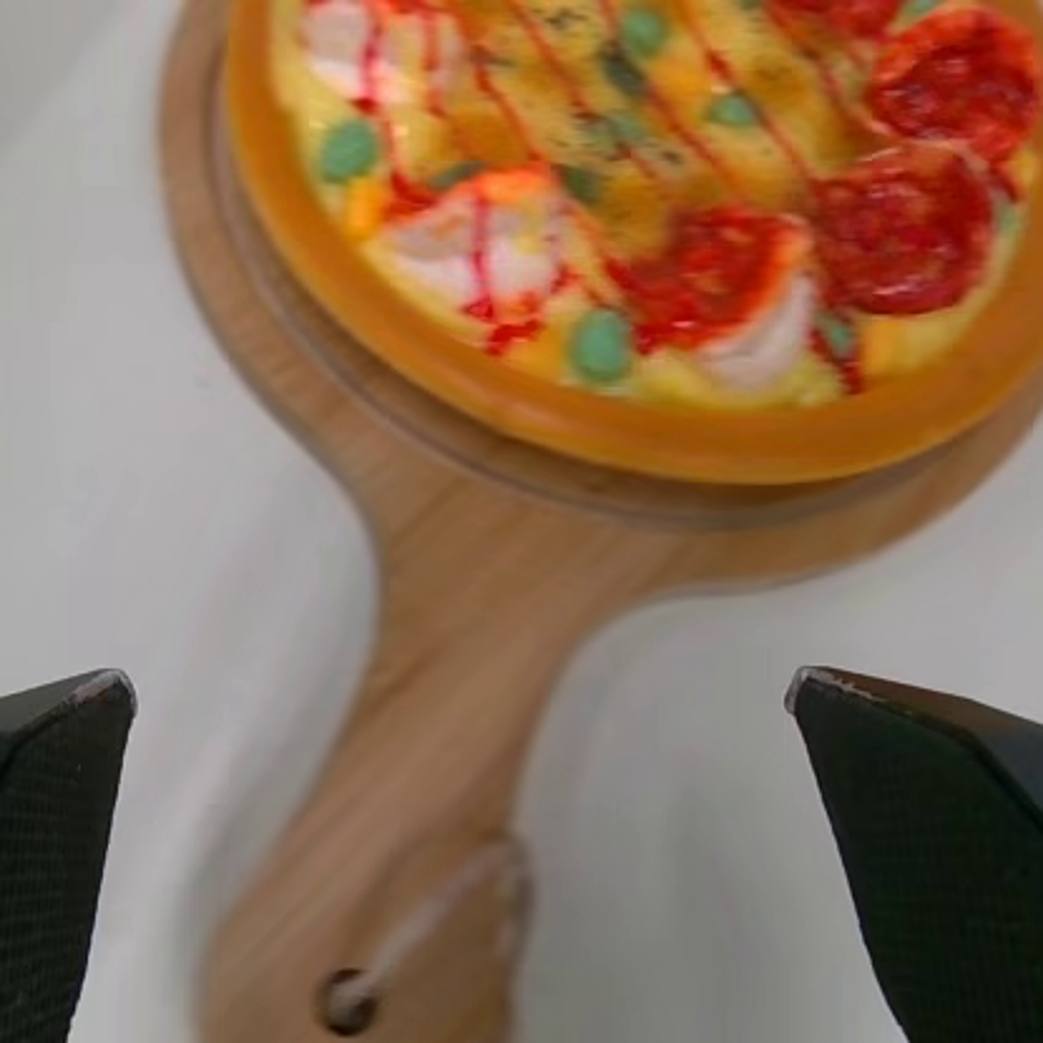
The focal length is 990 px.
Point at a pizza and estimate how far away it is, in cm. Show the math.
Pixel: (667, 202)
Opposite edges: (322, 204), (1026, 204)
Size in pixels = 1026 - 322 = 704 px
Actual size ≈ 13.4 cm
Distance from the camera = focal length × actual size / size in pixels = 990 × 13.4 / 704 = 18.8 cm
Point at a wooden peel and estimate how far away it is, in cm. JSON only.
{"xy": [516, 546], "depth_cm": 17.3}
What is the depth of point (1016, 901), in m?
0.068
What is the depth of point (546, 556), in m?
0.173
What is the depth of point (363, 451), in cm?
17.8
